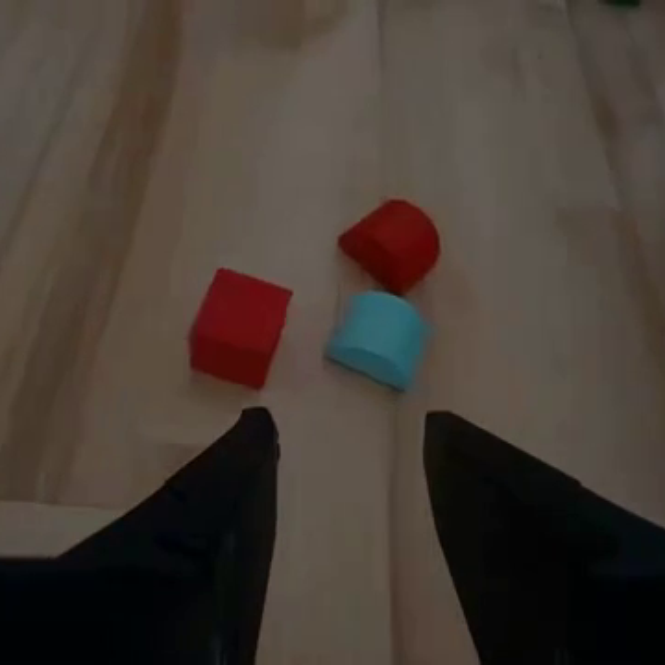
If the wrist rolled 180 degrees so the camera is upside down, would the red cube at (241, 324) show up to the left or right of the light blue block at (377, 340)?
right

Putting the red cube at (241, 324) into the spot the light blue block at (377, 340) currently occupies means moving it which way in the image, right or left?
right

